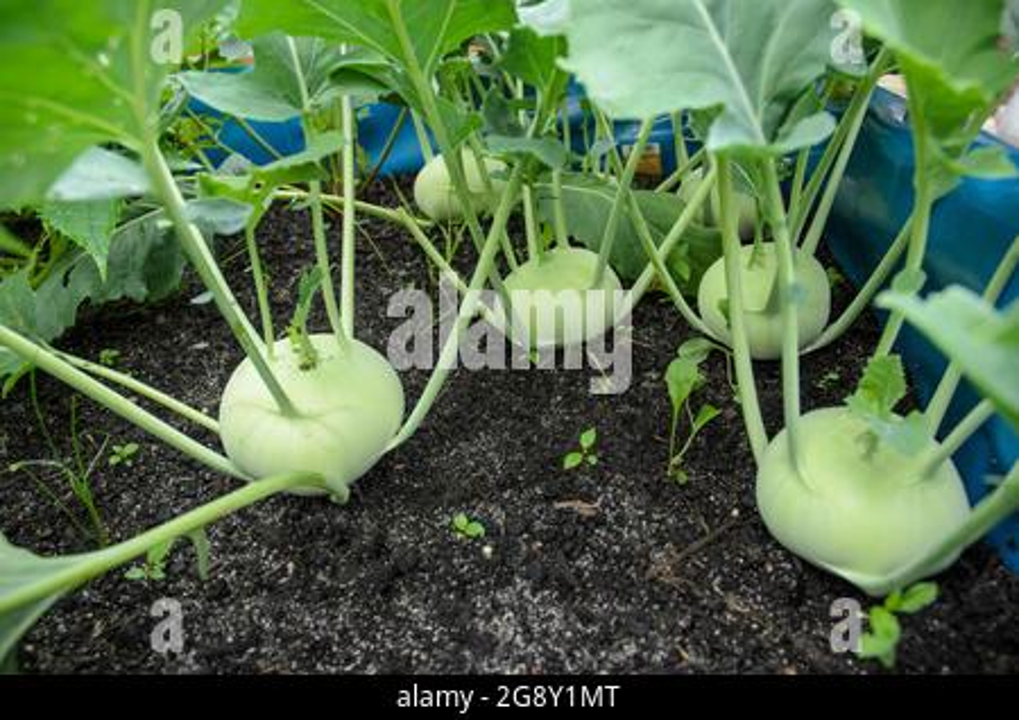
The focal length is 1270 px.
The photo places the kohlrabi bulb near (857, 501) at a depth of 554 mm.
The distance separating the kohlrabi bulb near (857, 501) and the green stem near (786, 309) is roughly 90 mm.
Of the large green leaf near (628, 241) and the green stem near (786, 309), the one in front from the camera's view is the green stem.
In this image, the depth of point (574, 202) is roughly 763 mm.
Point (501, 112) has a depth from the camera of 629 mm.
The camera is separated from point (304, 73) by 662 mm.
